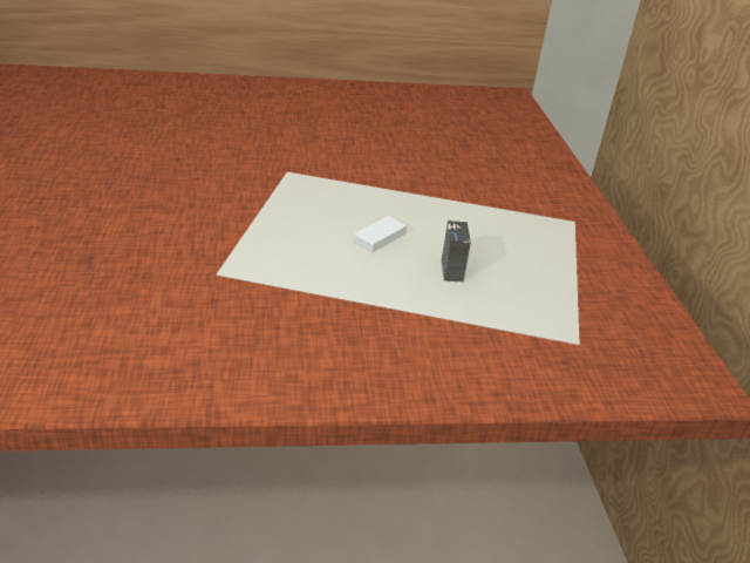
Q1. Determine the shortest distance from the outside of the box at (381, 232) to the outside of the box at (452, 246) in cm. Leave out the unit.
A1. 6.5

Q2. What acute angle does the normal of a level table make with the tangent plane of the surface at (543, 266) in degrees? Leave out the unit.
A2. 90

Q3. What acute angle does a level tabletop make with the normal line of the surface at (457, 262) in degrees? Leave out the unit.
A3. 0

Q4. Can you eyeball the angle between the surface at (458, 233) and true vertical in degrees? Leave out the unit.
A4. 89

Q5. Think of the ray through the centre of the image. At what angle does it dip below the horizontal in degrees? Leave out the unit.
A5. 35

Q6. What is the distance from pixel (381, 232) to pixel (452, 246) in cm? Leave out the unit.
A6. 10.9

